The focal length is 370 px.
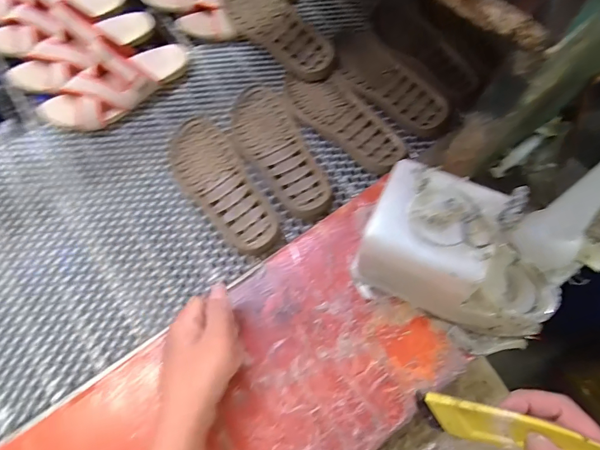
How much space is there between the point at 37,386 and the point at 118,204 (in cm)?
25.0

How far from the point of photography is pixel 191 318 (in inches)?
14.85

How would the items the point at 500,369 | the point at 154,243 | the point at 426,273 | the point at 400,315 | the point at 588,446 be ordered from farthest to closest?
the point at 500,369 > the point at 154,243 > the point at 400,315 > the point at 426,273 > the point at 588,446

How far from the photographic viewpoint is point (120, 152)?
1.938 ft

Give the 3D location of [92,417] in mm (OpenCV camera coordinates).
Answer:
(-222, 207, 406)

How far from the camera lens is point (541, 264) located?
0.449 m

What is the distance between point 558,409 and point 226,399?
0.310m

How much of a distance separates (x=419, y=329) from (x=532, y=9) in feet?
1.035

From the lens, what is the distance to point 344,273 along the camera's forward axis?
460 millimetres

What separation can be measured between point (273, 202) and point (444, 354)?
0.301m

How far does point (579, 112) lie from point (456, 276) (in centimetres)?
23.4

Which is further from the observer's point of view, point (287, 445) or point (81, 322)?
point (81, 322)

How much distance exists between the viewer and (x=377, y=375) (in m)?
0.406

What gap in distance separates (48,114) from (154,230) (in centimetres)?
26.0

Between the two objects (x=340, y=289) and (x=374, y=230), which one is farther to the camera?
(x=340, y=289)

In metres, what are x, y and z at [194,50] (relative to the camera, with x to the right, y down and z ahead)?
(-0.188, -0.313, 0.671)

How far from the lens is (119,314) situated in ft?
1.606

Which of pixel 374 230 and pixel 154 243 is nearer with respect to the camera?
pixel 374 230

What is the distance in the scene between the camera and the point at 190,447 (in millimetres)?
307

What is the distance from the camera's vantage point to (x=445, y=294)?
0.370 metres

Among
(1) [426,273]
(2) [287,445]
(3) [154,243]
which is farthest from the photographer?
(3) [154,243]

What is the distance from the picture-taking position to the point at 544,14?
0.837ft

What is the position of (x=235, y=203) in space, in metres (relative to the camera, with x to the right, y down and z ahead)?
(-0.091, -0.030, 0.535)
